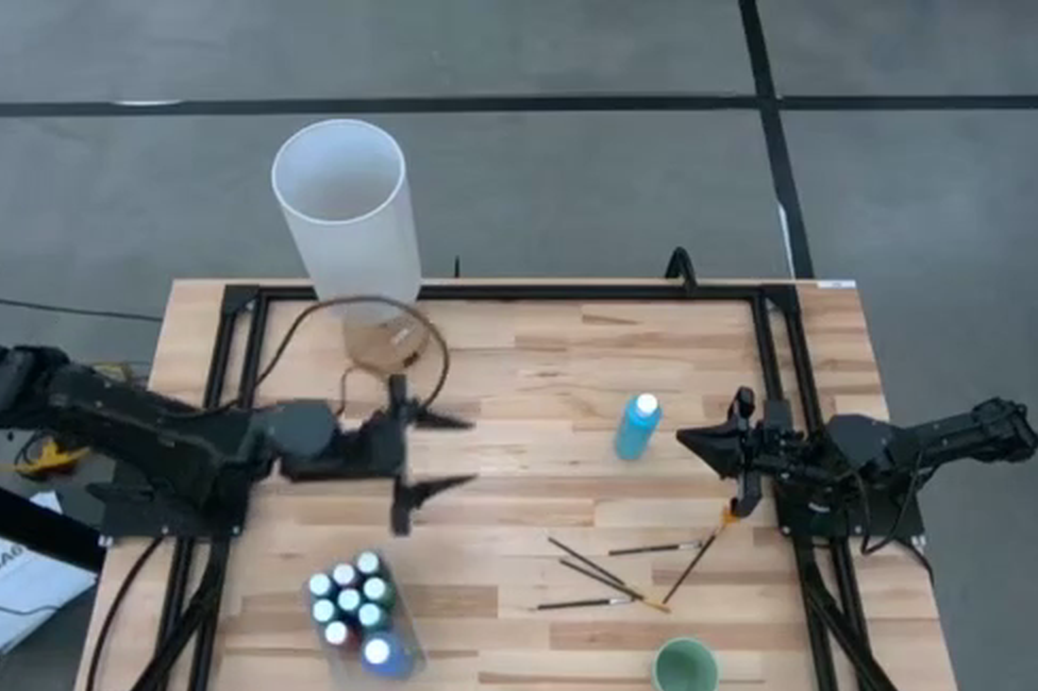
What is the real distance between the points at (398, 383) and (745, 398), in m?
0.45
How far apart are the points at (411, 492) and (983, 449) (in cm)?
77.7
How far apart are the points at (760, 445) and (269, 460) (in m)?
0.58
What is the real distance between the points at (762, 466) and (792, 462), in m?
0.04
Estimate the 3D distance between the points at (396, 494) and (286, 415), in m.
0.16
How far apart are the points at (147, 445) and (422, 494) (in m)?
0.38
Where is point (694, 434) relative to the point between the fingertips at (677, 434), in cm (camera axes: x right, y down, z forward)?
1.9, -0.1, -0.9
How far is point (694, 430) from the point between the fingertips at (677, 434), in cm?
2.2
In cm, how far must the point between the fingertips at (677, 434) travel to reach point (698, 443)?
2.9
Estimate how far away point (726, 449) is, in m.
0.84
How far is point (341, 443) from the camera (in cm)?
74.5
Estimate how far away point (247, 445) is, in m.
0.73
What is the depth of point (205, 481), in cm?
91.4
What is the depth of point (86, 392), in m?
0.68
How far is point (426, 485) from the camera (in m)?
0.75
